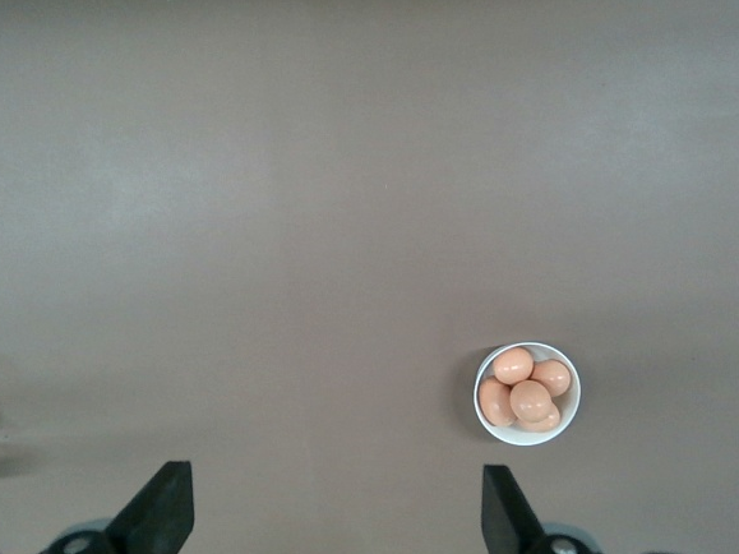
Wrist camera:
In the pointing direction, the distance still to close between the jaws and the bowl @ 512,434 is 37.2 centimetres.
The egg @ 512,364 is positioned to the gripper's right.
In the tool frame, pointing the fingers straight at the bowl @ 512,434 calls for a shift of 16.9 centimetres to the right and 14.0 centimetres down.
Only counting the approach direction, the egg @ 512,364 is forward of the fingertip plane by 36.7 centimetres.
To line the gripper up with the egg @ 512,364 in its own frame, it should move 16.4 centimetres to the right and 5.8 centimetres down.
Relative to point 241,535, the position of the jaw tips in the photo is higher.
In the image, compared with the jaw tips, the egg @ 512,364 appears higher.
